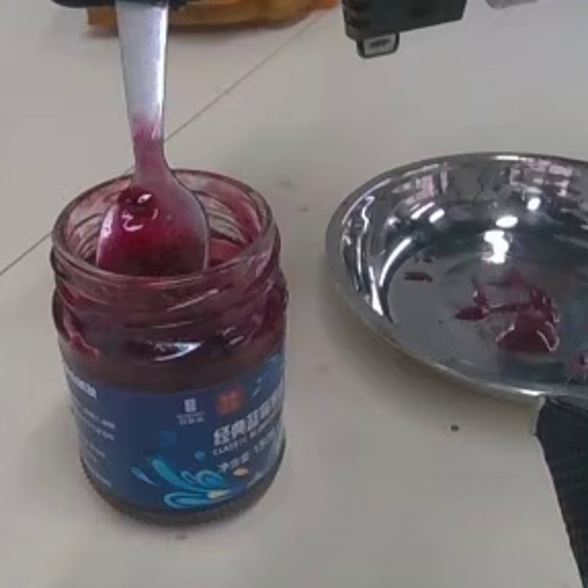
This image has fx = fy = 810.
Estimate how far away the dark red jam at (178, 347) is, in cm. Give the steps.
True span ≈ 5.3 cm
Endpoints: (64, 362), (283, 334)
Span in pixels = √((283 - 64)² + (362 - 334)²) = 221 px
Distance = focal length × true span / span in pixels = 810 × 5.3 / 221 = 19.4 cm
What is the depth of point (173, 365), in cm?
18.5
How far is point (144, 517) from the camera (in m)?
0.219
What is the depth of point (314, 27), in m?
0.507
